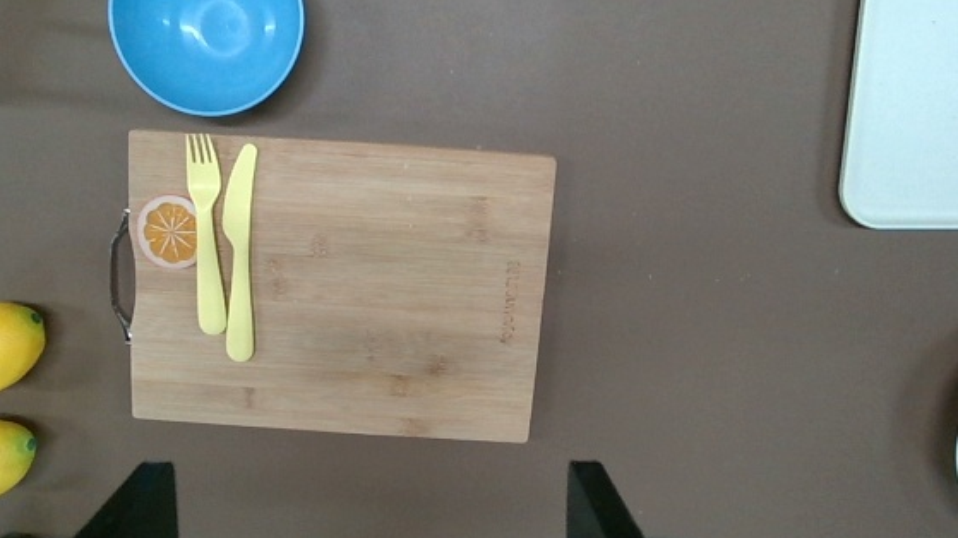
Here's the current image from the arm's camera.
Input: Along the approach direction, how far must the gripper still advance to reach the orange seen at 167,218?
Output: 13.9 in
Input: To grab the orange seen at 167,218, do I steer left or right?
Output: Left
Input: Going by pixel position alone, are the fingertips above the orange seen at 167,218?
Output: No
